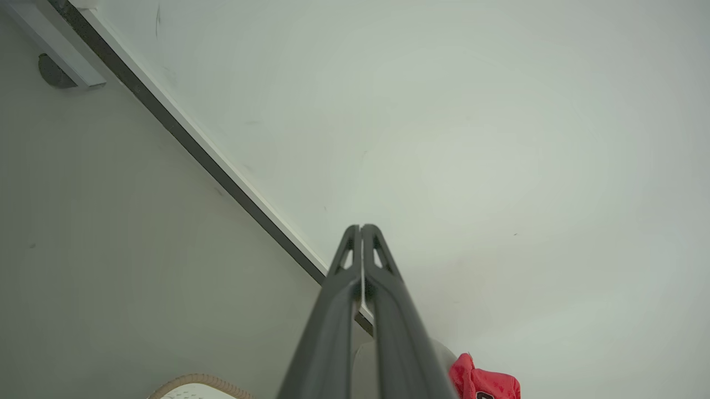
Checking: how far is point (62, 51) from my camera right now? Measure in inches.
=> 16.9 inches
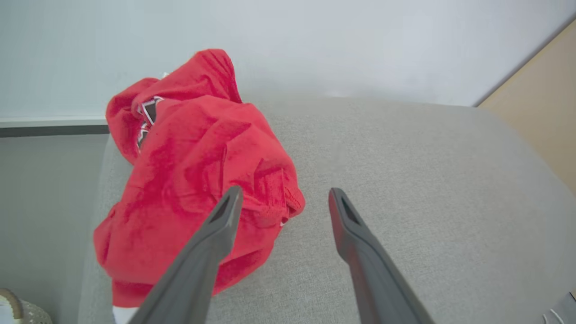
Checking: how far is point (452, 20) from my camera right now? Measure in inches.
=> 21.0 inches
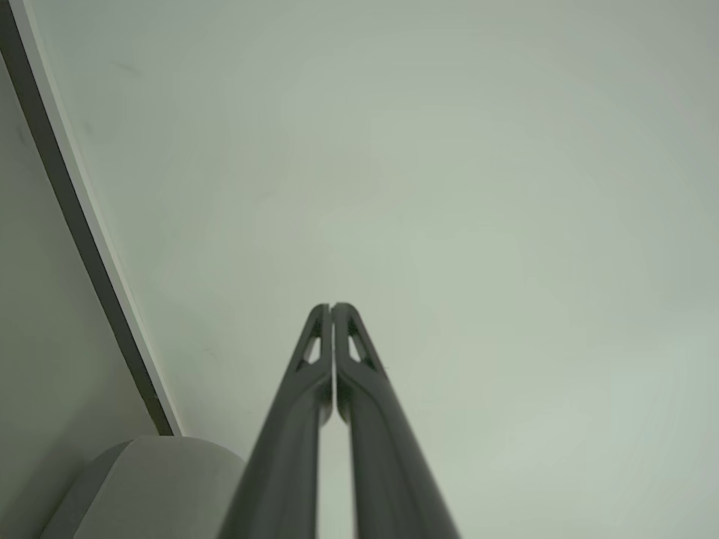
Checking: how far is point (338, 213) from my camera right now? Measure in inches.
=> 25.4 inches
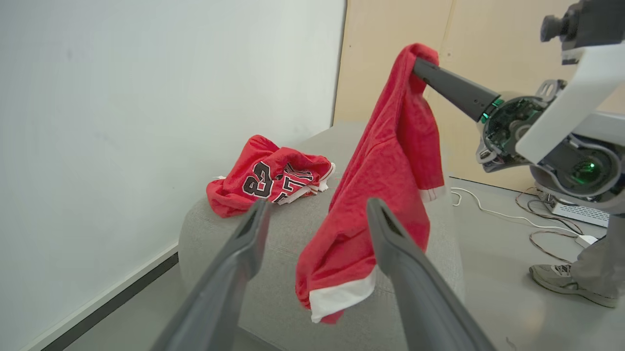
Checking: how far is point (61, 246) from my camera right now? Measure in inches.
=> 18.3 inches
